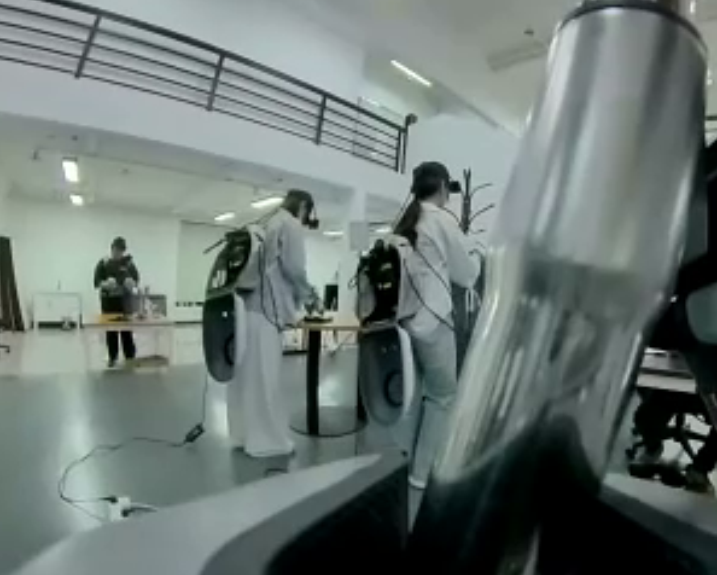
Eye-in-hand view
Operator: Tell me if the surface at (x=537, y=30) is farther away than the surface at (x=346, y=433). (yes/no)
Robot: yes
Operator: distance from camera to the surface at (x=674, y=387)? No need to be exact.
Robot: Roughly 0.9m from the viewpoint.
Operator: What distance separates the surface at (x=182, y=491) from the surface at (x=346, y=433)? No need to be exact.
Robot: 1.1m
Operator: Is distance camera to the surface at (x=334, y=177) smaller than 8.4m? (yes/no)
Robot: yes
